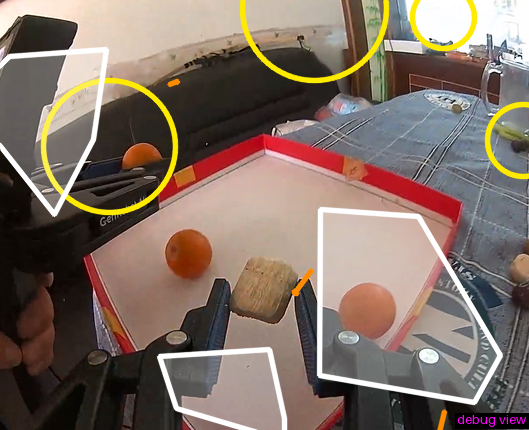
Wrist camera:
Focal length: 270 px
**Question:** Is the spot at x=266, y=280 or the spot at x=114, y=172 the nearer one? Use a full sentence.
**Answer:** For the spot at x=266, y=280 versus the spot at x=114, y=172, closer to the camera is the spot at x=266, y=280.

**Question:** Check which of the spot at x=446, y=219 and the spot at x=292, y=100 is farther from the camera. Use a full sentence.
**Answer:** Of the spot at x=446, y=219 and the spot at x=292, y=100, the one with the larger depth is the spot at x=292, y=100.

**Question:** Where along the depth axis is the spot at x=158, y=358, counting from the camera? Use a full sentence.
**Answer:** The estimated depth of the spot at x=158, y=358 from the camera is 6.7 cm.

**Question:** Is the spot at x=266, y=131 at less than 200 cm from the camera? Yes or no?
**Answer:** Yes.

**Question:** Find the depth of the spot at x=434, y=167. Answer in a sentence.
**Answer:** The camera's distance to the spot at x=434, y=167 comes out to 29.1 cm.

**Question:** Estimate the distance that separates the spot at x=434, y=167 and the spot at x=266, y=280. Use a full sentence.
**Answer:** Between the spot at x=434, y=167 and the spot at x=266, y=280, the distance is 29.2 cm.

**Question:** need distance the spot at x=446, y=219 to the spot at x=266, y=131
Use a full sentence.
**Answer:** distance from the spot at x=446, y=219 to the spot at x=266, y=131 is roughly 94.0 cm

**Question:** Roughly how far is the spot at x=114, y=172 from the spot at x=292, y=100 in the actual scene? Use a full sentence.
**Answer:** The segment joining the spot at x=114, y=172 and the spot at x=292, y=100 has a length of 109.0 cm.

